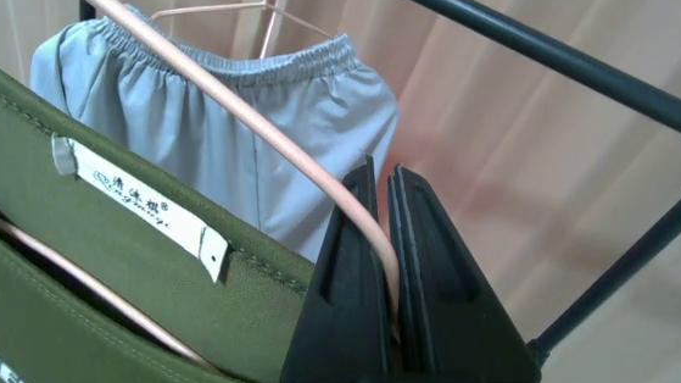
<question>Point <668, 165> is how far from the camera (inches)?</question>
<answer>Point <668, 165> is at a depth of 22 in.</answer>
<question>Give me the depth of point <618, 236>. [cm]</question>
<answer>Point <618, 236> appears at a camera distance of 64 cm.</answer>
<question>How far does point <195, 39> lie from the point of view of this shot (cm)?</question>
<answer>The distance from the camera to point <195, 39> is 73 cm.</answer>
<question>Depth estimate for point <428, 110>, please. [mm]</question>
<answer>In this image, the depth of point <428, 110> is roughly 646 mm.</answer>
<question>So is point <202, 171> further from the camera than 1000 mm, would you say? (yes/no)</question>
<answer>No</answer>
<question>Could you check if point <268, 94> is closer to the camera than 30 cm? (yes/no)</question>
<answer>No</answer>
